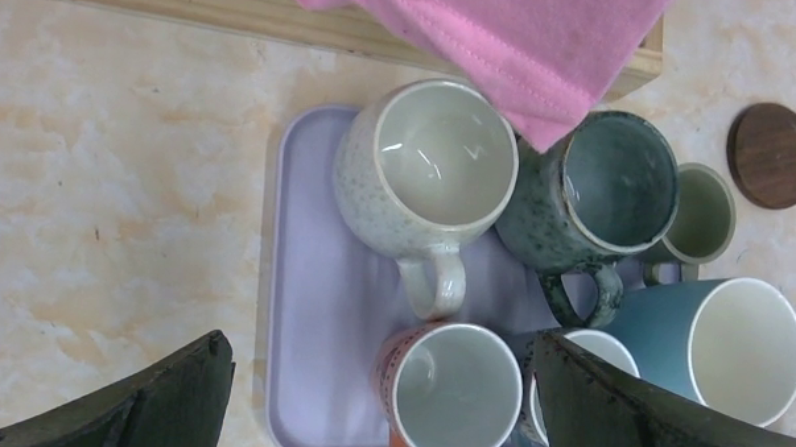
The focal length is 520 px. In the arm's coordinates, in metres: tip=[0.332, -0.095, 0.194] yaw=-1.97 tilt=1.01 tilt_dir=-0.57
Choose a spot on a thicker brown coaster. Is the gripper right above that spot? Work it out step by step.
Thicker brown coaster: at (762, 133)
Where the gripper would land: (315, 342)
Error right in the picture ≈ 0.365 m
Error up in the picture ≈ 0.167 m
Picture right, in the arm's axes = (cos(yaw), sin(yaw)) = (cos(-1.97), sin(-1.97)) = (-0.389, -0.921)
Picture up, in the arm's axes = (-sin(yaw), cos(yaw)) = (0.921, -0.389)
Move = error right · picture right + error up · picture up = 0.365 · (-0.389, -0.921) + 0.167 · (0.921, -0.389) = (0.012, -0.401) m
Goal = tip + move = (0.332, -0.095) + (0.012, -0.401) = (0.344, -0.496) m
Distance to move = √(0.012² + (-0.401)²) = 0.401 m
Lined up (within 0.02 m)? 0.401 ≥ 0.02, so no
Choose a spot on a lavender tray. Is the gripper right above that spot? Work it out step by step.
Lavender tray: at (339, 301)
Where the gripper would land: (315, 342)
Error right in the picture ≈ 0.016 m
Error up in the picture ≈ 0.025 m
Picture right, in the arm's axes = (cos(yaw), sin(yaw)) = (cos(-1.97), sin(-1.97)) = (-0.389, -0.921)
Picture up, in the arm's axes = (-sin(yaw), cos(yaw)) = (0.921, -0.389)
Move = error right · picture right + error up · picture up = 0.016 · (-0.389, -0.921) + 0.025 · (0.921, -0.389) = (0.017, -0.024) m
Goal = tip + move = (0.332, -0.095) + (0.017, -0.024) = (0.349, -0.119) m
Distance to move = √(0.017² + (-0.024)²) = 0.029 m
Lined up (within 0.02 m)? 0.029 ≥ 0.02, so no
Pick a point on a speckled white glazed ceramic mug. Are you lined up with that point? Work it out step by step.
Speckled white glazed ceramic mug: at (424, 176)
Where the gripper would land: (315, 342)
Error right in the picture ≈ 0.068 m
Error up in the picture ≈ 0.106 m
Picture right, in the arm's axes = (cos(yaw), sin(yaw)) = (cos(-1.97), sin(-1.97)) = (-0.389, -0.921)
Picture up, in the arm's axes = (-sin(yaw), cos(yaw)) = (0.921, -0.389)
Move = error right · picture right + error up · picture up = 0.068 · (-0.389, -0.921) + 0.106 · (0.921, -0.389) = (0.071, -0.104) m
Goal = tip + move = (0.332, -0.095) + (0.071, -0.104) = (0.403, -0.199) m
Distance to move = √(0.071² + (-0.104)²) = 0.126 m
Lined up (within 0.02 m)? 0.126 ≥ 0.02, so no
